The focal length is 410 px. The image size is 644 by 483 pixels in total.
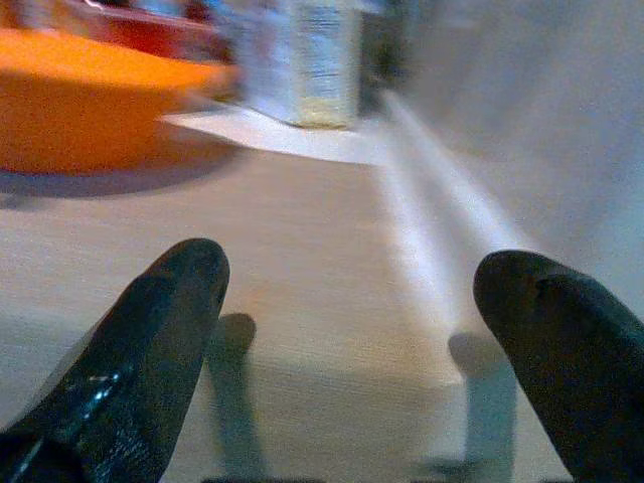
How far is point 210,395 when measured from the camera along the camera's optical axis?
0.426 ft

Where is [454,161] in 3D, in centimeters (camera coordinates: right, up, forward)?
(7.8, 4.5, 24.4)

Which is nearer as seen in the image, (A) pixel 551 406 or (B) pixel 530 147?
(A) pixel 551 406

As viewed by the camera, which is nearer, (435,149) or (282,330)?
(282,330)

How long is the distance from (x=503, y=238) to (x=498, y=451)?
7.4cm

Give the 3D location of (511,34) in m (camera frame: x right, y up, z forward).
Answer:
(0.090, 0.097, 0.195)

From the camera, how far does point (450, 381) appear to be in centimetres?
12.5

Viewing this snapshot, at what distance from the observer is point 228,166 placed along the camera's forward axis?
27.8 centimetres

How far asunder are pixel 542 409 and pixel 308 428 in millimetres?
77

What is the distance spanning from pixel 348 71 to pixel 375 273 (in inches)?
12.95

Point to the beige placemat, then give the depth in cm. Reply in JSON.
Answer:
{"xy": [302, 261], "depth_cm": 17.5}

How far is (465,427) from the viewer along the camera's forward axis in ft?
0.436

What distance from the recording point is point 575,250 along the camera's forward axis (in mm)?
120

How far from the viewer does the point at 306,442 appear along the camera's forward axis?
0.446 ft

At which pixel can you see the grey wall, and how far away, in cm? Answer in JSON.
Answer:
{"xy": [523, 112], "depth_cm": 17.0}

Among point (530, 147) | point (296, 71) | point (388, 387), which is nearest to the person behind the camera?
point (388, 387)

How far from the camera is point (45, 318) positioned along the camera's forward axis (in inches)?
4.95

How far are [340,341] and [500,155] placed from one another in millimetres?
117

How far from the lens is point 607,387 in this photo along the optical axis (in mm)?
63
